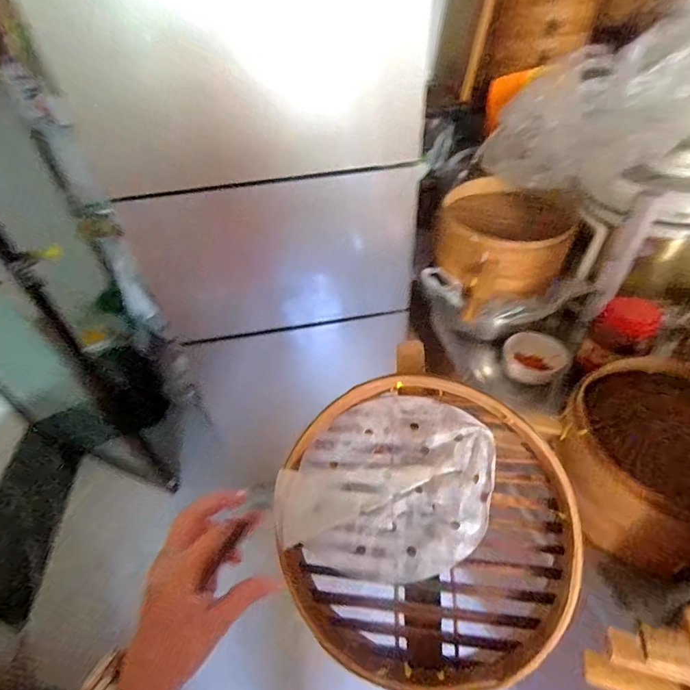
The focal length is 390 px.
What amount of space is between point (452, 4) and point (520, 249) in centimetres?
84.7

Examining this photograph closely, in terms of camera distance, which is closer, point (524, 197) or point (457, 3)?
point (524, 197)

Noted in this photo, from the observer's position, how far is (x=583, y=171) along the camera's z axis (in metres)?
0.670

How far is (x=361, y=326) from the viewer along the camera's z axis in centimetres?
101.4

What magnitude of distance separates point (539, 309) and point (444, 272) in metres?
0.186

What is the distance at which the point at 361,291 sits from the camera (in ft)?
3.200

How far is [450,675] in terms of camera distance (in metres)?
0.316

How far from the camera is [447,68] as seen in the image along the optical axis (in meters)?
1.071

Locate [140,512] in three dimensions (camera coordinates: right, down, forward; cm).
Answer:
(-49.1, 40.3, 93.5)

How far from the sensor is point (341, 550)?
35.3 cm

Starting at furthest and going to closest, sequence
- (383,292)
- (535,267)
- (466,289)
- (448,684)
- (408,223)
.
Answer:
(383,292) > (408,223) > (466,289) > (535,267) > (448,684)

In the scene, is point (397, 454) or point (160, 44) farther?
point (160, 44)

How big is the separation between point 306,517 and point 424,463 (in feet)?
0.390

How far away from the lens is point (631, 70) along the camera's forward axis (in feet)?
2.571

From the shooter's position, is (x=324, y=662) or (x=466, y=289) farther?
(x=324, y=662)

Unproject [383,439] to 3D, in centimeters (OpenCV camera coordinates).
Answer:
(3.8, 9.3, 38.0)

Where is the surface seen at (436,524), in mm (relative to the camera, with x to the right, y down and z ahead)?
(81, 159, 347)

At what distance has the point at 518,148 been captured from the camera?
0.761 metres

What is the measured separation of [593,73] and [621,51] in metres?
0.061

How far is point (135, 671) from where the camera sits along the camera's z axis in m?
0.264

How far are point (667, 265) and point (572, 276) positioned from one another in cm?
14.5

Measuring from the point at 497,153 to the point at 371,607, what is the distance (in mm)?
826

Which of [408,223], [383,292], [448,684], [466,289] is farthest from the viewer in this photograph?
[383,292]
